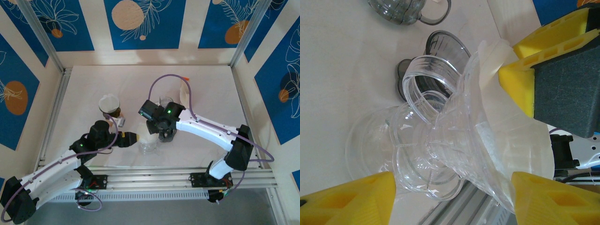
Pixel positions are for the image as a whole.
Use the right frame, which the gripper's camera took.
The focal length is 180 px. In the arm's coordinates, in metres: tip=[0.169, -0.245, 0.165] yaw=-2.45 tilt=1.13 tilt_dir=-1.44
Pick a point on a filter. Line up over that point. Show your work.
Filter: pixel (510, 135)
Where the gripper would land: (342, 188)
Gap right in the picture ~ 0.050 m
Gap up in the picture ~ 0.032 m
Picture right, in the arm's axes = (cos(yaw), sin(yaw)) = (cos(-2.45), sin(-2.45)) = (-0.770, -0.638)
Picture up, in the arm's axes = (-sin(yaw), cos(yaw)) = (0.638, -0.770)
Move = gap right * picture right + gap up * picture up = 0.050 * (-0.770, -0.638) + 0.032 * (0.638, -0.770) = (-0.018, -0.057) m
Goal = tip + move = (0.169, -0.245) + (-0.018, -0.057) = (0.151, -0.302) m
Length of the move = sqrt((-0.018)**2 + (-0.057)**2) = 0.060 m
Lined up to begin with (within 0.02 m)? 0.060 >= 0.02, so no
